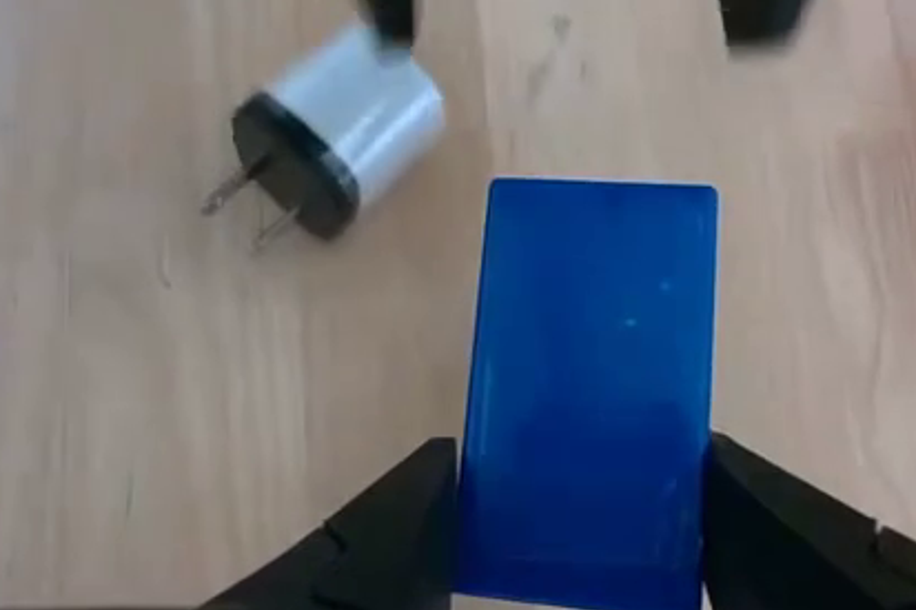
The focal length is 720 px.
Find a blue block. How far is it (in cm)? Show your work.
Location: (591, 373)
Edges: (576, 607), (599, 182)
Apparent size = √((599 − 576)² + (607 − 182)²) = 426 px
Actual size ≈ 5.9 cm
Depth = focal length × actual size ÷ apparent size = 720 × 5.9 ÷ 426 = 10.0 cm
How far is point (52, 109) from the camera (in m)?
0.15
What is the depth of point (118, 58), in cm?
15.8
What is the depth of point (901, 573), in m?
0.07
